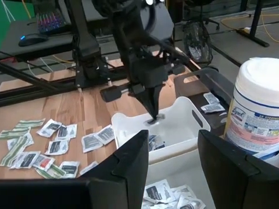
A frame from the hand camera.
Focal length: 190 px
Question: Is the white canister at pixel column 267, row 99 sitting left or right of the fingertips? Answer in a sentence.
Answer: In this image, the white canister at pixel column 267, row 99 sits on the gripper's right.

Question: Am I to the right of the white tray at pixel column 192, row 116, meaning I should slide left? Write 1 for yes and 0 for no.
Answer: 0

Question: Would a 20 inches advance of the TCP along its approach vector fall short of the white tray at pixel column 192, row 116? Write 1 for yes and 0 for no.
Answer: 0

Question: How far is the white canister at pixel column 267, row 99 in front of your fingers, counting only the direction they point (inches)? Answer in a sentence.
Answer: In the gripper's forward direction, the gap from the tips to the white canister at pixel column 267, row 99 measures 7 inches.

